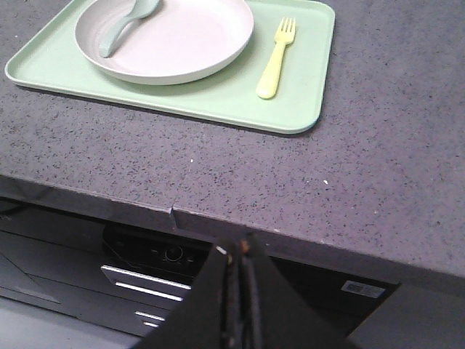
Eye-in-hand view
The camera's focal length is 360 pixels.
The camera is 27.7 cm above the counter.
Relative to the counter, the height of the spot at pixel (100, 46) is 1.7 cm.
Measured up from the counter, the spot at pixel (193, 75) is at 2.5 cm.
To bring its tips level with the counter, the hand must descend 16.6 cm.
